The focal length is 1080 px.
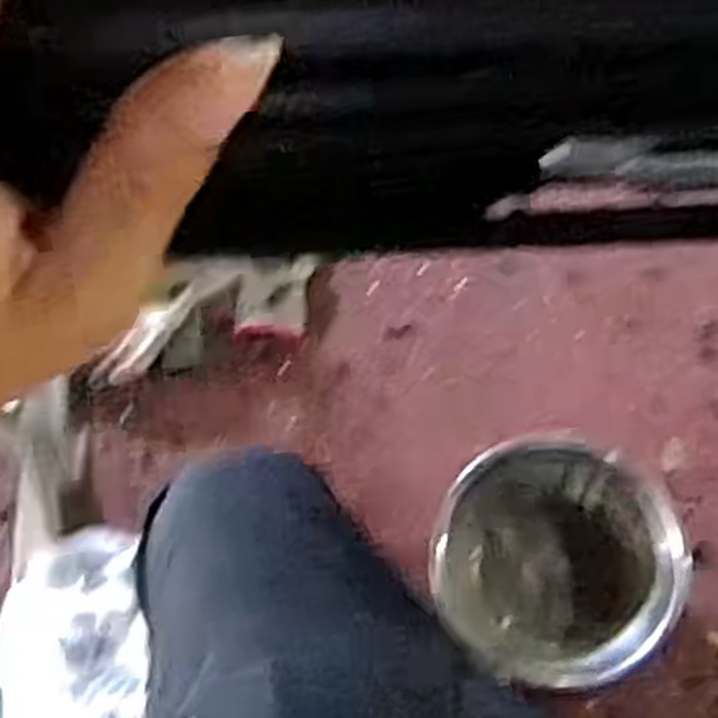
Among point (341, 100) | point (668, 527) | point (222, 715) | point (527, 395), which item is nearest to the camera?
point (341, 100)

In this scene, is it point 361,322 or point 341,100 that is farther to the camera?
point 361,322

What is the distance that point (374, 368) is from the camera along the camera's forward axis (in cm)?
121.8

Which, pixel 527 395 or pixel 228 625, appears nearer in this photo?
pixel 228 625

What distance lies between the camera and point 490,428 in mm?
1197

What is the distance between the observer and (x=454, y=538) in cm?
110.4

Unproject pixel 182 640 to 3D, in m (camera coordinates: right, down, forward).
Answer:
(-0.104, 0.166, 0.641)

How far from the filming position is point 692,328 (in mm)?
1202

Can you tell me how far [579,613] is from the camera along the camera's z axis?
110.2 centimetres

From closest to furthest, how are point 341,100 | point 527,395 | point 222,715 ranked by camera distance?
point 341,100 → point 222,715 → point 527,395

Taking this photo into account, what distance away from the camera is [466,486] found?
1.113m

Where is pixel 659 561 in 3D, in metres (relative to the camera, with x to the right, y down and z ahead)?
(0.302, 0.203, 1.074)

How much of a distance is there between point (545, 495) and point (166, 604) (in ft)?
1.788

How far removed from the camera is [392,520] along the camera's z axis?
1.204m

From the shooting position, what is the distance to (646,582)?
1.095 m

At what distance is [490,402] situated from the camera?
3.934ft

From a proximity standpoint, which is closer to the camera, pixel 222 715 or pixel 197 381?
pixel 222 715

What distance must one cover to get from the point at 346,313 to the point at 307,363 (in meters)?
0.071

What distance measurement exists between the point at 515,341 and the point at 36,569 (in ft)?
1.823

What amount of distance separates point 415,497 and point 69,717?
423mm

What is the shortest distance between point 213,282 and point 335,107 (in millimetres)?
989

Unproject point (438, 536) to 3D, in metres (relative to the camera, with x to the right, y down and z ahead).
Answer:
(0.079, 0.176, 1.066)

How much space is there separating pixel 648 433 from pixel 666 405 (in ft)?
0.128
